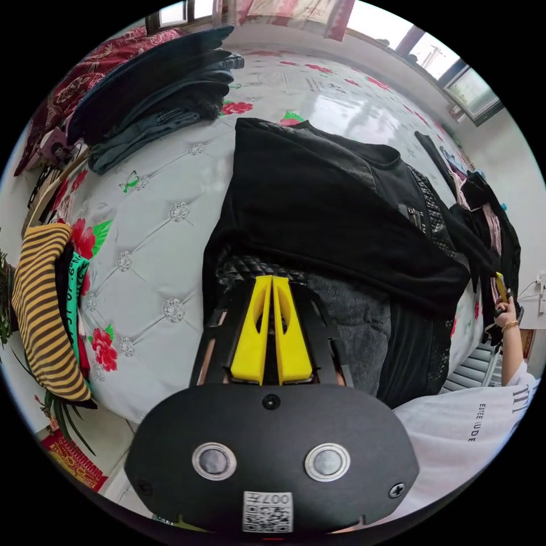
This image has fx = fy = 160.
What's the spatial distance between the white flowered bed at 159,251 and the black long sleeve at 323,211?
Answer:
0.235 m
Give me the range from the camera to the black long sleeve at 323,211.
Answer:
0.198 m
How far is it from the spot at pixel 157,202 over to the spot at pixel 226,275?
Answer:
0.175 m
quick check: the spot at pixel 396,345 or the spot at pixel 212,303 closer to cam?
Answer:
the spot at pixel 212,303
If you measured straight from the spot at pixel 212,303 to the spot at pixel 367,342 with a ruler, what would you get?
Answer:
0.216 m
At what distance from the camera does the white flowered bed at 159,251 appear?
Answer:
0.191 m
